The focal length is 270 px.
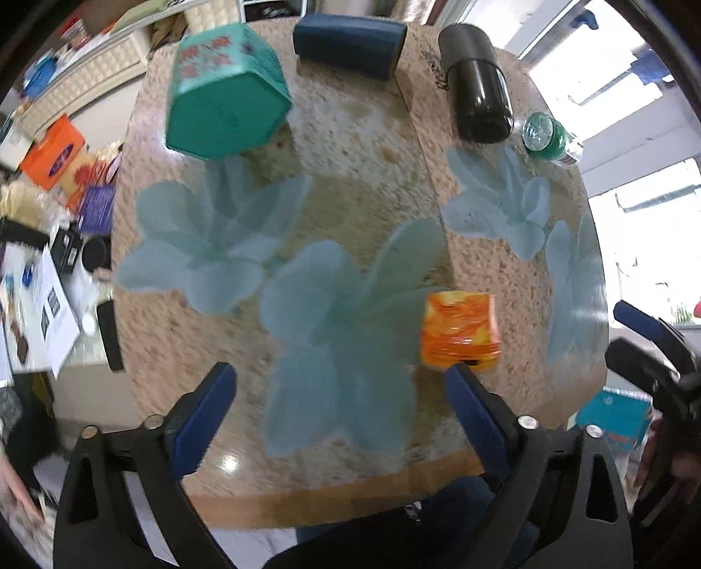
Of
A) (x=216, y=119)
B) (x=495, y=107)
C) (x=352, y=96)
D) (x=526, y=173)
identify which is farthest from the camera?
(x=526, y=173)

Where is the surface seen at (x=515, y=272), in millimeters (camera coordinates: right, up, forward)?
(184, 20, 248)

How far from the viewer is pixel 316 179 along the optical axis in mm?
222

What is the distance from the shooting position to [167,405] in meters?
0.192

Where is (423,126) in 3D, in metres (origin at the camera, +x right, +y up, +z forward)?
(0.084, 0.178, 0.242)

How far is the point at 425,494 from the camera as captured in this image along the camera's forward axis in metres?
0.222

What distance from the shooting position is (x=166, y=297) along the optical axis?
0.198 metres

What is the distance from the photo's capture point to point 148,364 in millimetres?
191

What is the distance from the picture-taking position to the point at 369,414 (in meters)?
0.218

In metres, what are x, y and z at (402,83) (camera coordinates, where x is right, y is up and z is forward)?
(0.068, 0.247, 0.243)

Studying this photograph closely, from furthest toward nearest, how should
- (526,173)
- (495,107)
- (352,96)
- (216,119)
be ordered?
1. (526,173)
2. (352,96)
3. (495,107)
4. (216,119)

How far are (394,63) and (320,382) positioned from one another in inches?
12.94

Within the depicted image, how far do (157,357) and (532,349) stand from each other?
0.387 meters

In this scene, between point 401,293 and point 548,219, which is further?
point 548,219

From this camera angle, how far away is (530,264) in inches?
9.96

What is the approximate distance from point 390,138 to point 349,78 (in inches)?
3.86

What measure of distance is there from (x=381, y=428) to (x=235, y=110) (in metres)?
0.290

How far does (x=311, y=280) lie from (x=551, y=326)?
0.936ft

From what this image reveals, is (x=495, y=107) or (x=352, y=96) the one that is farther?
(x=352, y=96)

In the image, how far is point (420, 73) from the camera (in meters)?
0.249

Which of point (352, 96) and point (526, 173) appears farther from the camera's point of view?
point (526, 173)

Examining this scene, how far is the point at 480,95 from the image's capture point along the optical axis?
0.191 meters

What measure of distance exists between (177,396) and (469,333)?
0.805ft
